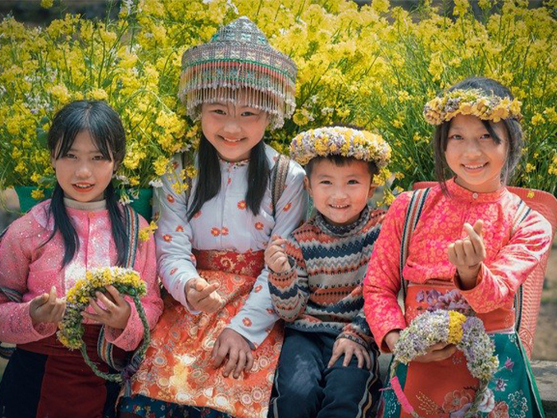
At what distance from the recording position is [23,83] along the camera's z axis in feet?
11.3

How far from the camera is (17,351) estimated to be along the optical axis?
3.13 m

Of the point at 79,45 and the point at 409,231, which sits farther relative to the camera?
the point at 79,45

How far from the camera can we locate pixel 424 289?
9.63 ft

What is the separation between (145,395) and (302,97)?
143 centimetres

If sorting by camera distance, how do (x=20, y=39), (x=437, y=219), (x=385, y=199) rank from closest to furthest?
1. (x=437, y=219)
2. (x=385, y=199)
3. (x=20, y=39)

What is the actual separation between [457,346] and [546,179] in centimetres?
103

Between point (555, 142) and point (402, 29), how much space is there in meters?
1.00

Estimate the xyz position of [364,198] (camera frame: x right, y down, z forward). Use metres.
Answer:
(0.33, -0.04, 3.20)

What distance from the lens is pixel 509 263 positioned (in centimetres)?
276

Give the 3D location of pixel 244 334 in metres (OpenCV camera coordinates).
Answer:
(-0.13, 0.47, 3.14)

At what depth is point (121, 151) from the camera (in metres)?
3.19

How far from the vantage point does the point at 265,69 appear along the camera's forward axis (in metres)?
3.25

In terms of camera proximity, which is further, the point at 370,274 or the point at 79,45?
the point at 79,45

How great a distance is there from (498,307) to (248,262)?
3.48 ft

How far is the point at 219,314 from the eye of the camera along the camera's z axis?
10.7 ft

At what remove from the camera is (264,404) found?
2.96m

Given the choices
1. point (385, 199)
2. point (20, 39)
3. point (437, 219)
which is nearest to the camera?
point (437, 219)

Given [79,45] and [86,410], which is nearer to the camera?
[86,410]

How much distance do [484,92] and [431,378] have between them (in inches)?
39.0

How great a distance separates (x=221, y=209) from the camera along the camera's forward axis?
133 inches

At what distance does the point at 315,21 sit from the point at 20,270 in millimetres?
1635

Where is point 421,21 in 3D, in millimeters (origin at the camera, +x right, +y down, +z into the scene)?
(691, -909, 4021)
